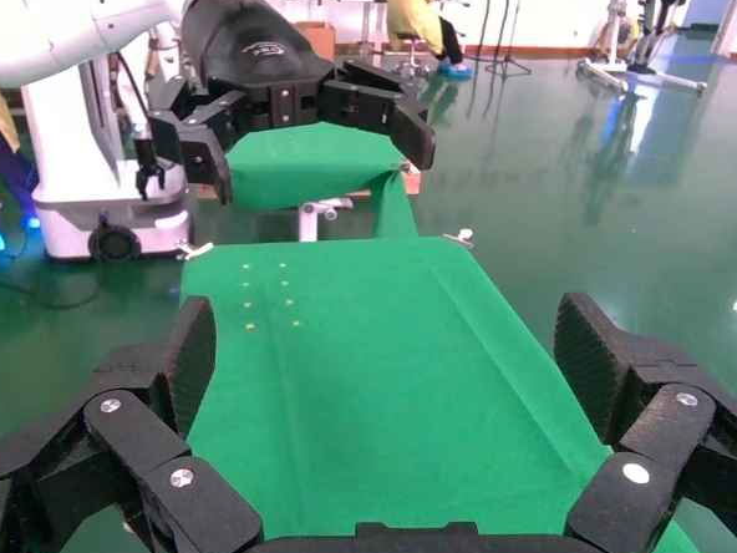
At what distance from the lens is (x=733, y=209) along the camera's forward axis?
2.36 m

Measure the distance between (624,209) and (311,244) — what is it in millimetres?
1778

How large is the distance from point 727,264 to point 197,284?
193.2cm

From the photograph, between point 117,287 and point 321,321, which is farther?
point 117,287

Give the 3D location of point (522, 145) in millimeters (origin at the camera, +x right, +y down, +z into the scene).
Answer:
(822, -706, 2944)

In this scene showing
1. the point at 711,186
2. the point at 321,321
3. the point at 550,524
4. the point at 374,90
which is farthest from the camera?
the point at 711,186

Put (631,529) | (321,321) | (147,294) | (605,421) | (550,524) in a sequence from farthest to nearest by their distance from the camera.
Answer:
(147,294)
(321,321)
(550,524)
(605,421)
(631,529)

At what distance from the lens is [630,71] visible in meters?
4.17

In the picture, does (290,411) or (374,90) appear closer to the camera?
(374,90)

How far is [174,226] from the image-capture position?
1802mm

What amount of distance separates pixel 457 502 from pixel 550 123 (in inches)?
119.34

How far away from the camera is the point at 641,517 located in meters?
0.07

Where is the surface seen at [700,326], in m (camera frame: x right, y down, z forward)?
(1.023, 0.156, 1.698)

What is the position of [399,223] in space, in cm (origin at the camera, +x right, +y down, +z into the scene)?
(7.4, -13.3, 136.7)

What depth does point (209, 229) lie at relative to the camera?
197.0 centimetres

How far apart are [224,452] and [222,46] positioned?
0.48 metres

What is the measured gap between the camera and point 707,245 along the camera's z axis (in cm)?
210.7

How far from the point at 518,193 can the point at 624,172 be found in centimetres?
62.2

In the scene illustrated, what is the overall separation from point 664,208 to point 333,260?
1.91 metres

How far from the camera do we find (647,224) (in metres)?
2.23

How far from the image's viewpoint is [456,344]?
0.82m

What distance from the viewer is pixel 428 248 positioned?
3.483 feet

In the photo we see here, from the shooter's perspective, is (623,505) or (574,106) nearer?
(623,505)
